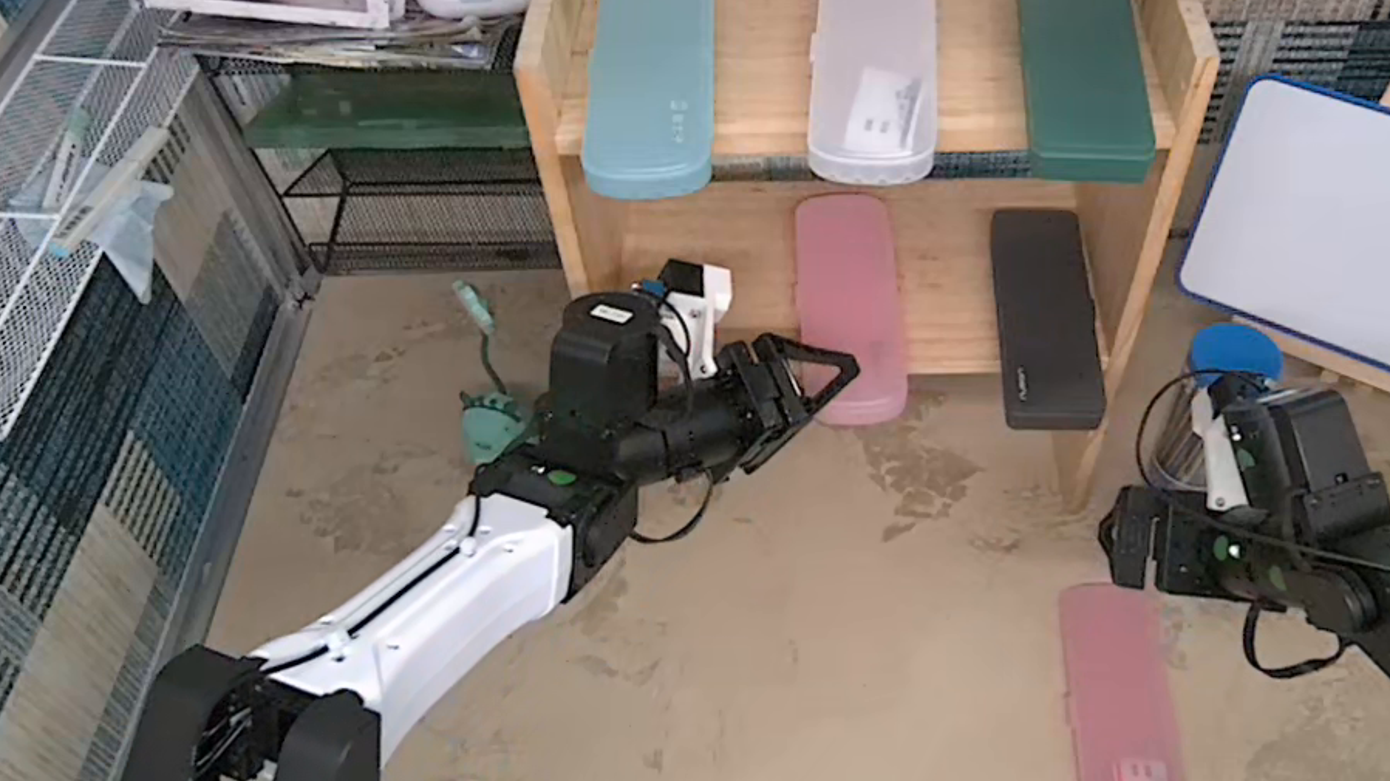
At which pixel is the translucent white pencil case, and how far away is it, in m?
(871, 81), 0.704 m
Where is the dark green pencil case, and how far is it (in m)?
(1087, 119), 0.694 m
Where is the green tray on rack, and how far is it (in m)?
(320, 110), 1.004 m
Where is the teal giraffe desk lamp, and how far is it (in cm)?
(475, 308), 86.9 cm
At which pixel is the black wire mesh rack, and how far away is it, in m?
(359, 206), 1.213 m
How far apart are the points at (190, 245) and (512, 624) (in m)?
0.69
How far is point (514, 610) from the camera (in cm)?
59.8
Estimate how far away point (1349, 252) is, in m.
1.08
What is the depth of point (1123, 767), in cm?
87.2
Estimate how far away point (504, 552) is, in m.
0.59
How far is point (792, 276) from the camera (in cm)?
90.3
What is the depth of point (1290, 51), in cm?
110.2
